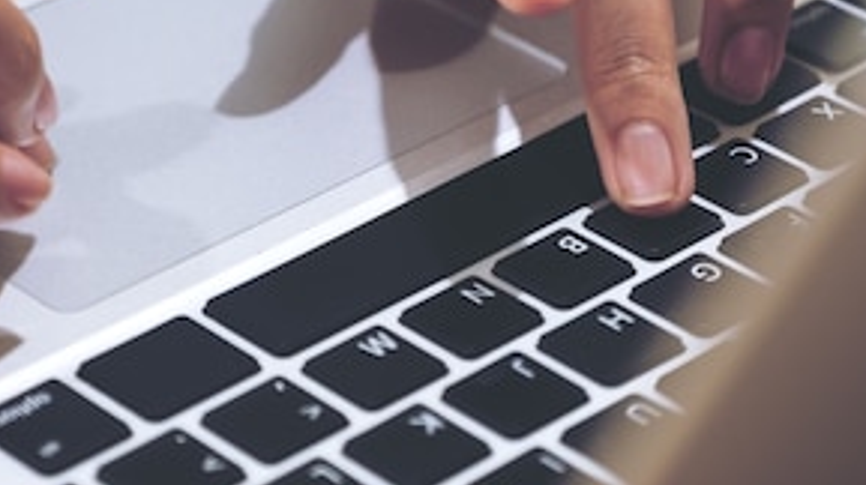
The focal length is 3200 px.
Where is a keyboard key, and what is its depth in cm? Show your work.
Location: (415, 243)
Opposite edges: (232, 330), (594, 154)
Apparent size = sqrt((594 - 232)**2 + (330 - 154)**2) = 403 px
Physical size ~ 7.2 cm
Distance from the camera = focal length * physical size / apparent size = 3200 * 7.2 / 403 = 57.2 cm
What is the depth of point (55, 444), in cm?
52.7
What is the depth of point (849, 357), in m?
0.439
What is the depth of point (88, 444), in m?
0.527
